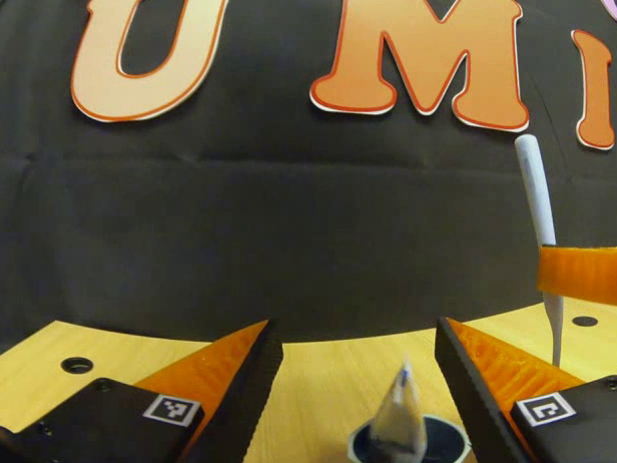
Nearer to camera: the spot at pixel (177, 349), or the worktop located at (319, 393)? the worktop located at (319, 393)
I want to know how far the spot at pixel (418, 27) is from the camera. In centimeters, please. 38.0 centimeters
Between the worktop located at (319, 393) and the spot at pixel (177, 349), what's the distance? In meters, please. 0.253 meters
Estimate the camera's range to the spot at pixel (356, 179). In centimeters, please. 44.4 centimeters
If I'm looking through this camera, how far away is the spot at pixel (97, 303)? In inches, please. 18.8 inches
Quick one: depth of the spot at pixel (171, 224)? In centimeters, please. 44.9 centimeters
